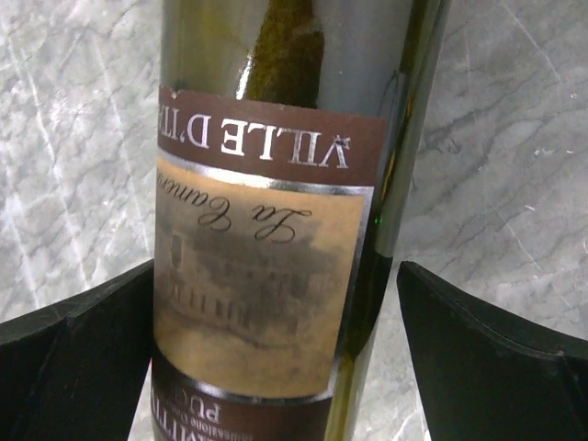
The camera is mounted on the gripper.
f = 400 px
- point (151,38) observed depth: 152mm
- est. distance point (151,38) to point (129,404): 128mm
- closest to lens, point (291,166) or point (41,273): point (291,166)
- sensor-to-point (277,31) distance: 80mm
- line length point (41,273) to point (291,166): 164mm
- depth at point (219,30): 83mm
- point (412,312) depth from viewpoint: 128mm
